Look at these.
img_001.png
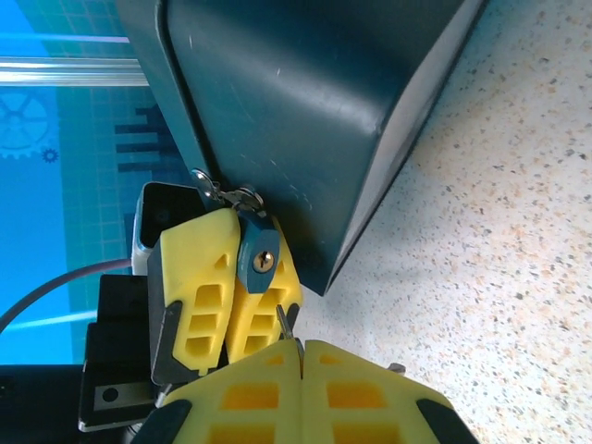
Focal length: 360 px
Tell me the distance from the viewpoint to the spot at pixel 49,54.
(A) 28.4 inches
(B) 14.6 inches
(A)
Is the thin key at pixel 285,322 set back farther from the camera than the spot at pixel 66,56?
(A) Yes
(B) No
(B)
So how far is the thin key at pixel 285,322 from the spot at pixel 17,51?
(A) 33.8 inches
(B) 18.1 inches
(A)
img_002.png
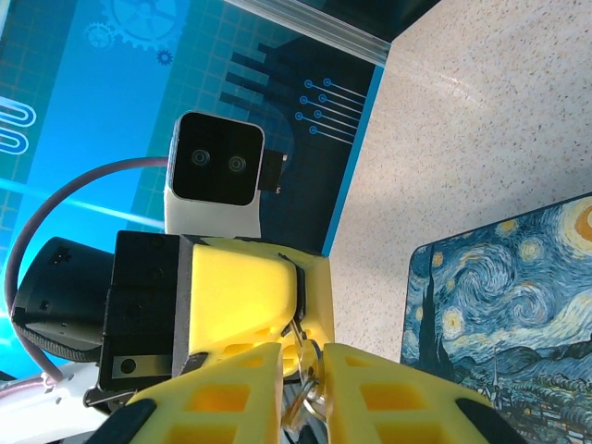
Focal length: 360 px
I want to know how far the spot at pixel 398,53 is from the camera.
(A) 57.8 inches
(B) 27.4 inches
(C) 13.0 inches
(B)
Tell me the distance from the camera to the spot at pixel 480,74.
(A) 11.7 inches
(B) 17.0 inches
(B)
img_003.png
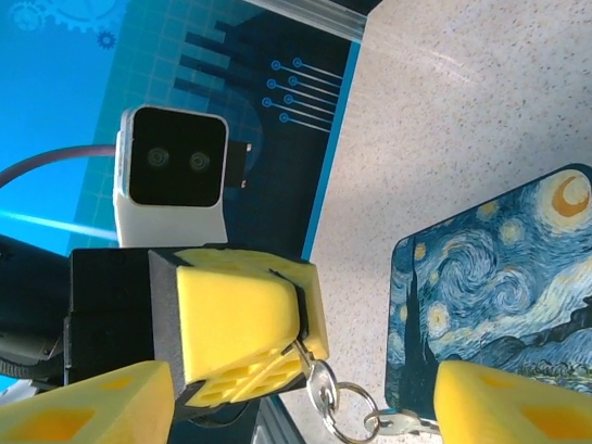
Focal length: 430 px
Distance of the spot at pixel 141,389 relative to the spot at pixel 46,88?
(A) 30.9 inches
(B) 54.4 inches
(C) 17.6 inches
(A)
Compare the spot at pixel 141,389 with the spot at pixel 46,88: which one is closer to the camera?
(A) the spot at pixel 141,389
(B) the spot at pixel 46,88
(A)
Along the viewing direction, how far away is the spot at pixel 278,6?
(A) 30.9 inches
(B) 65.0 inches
(A)
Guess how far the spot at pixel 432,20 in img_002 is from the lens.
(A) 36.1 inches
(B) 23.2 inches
(B)
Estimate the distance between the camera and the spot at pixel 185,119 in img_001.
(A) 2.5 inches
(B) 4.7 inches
(B)
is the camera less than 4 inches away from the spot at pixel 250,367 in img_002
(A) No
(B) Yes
(B)
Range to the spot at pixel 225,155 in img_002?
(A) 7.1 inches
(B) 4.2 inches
(A)
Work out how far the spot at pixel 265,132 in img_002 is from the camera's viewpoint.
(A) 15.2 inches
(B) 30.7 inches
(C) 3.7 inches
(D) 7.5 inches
(B)
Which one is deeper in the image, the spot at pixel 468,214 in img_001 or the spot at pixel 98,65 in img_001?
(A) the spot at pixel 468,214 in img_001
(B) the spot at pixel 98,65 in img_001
(B)
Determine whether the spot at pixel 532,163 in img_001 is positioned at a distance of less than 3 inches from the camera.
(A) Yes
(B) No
(B)
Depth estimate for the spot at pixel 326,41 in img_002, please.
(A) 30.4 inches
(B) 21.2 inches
(A)
